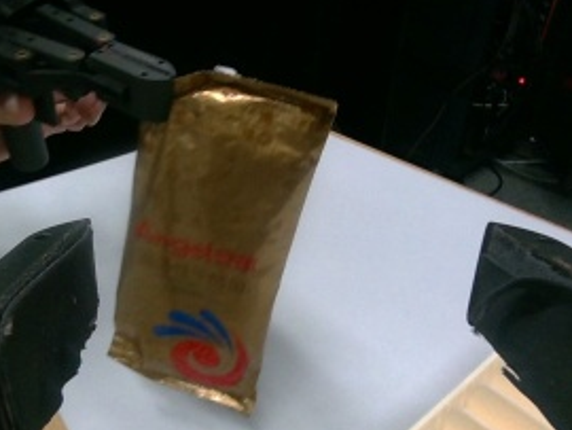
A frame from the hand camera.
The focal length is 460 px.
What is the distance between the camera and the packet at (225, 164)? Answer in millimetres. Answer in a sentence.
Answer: In camera coordinates, the packet at (225, 164) has a depth of 203 millimetres.
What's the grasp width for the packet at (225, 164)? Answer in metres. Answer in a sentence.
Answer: Width-wise, the packet at (225, 164) comes in at 0.081 metres.
